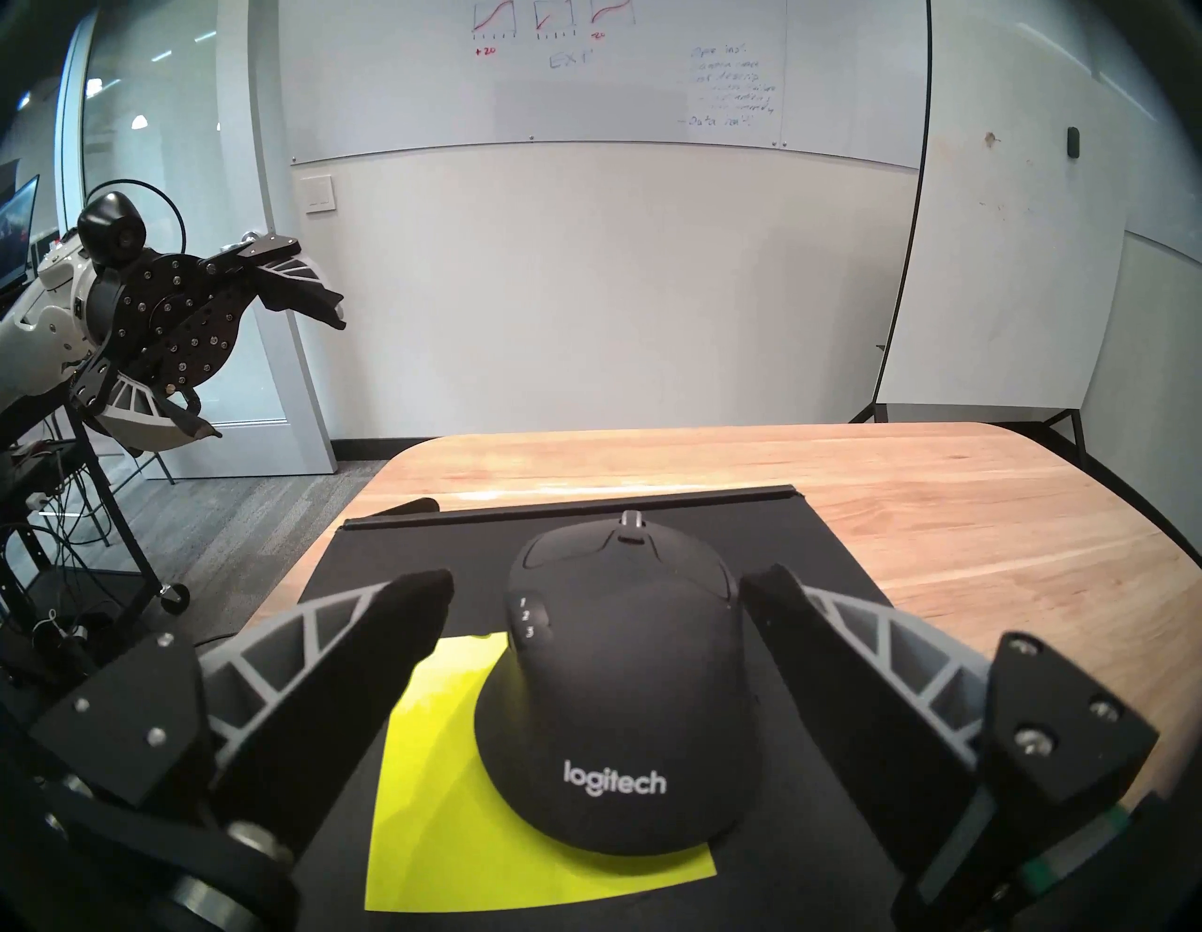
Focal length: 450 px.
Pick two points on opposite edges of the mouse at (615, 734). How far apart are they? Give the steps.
Actual span ≈ 7.4 cm
Edges: (588, 523), (632, 856)
Span in pixels = √((632 - 588)² + (856 - 523)²) = 336 px
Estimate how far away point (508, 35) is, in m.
1.289
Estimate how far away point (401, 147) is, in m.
1.445
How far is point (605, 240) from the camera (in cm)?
163.1
